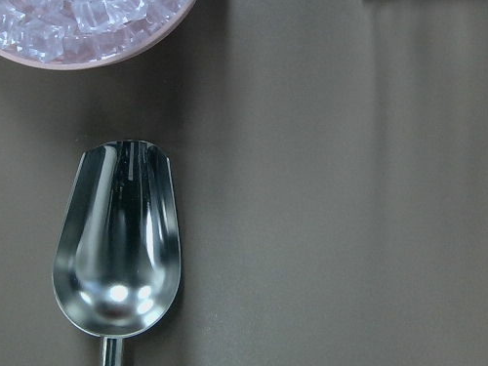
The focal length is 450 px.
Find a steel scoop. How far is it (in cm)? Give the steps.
Location: (118, 242)
Endpoints: (56, 256), (181, 256)
Span in pixels = 181 - 56 = 125 px
Actual span ≈ 9.6 cm
Depth = focal length × actual span / span in pixels = 450 × 9.6 / 125 = 34.6 cm
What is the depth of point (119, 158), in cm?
36.3
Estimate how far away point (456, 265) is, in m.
0.355
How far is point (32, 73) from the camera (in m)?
0.384
